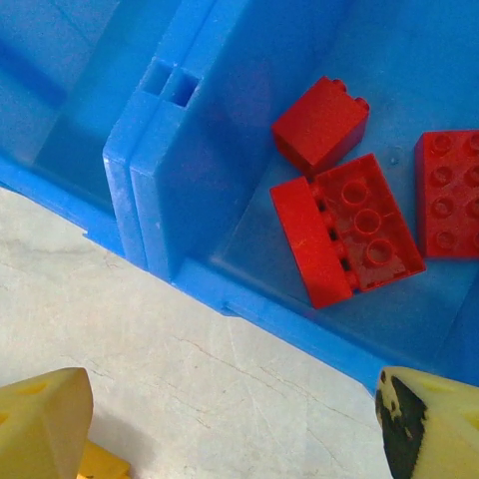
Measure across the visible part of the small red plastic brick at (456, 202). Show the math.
Physical size ≈ 6.3 cm
Opposite edges: (453, 131), (459, 257)
Apparent size = √((459 − 453)² + (257 − 131)²) = 126 px
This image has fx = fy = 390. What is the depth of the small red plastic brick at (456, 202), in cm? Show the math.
Depth = focal length × physical size / apparent size = 390 × 6.3 / 126 = 19.5 cm
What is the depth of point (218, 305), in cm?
17.4
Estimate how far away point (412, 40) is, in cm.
22.5
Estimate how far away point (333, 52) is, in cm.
23.4
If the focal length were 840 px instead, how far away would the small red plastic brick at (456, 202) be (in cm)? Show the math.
Depth = focal length × physical size / apparent size = 840 × 6.3 / 126 = 42.0 cm
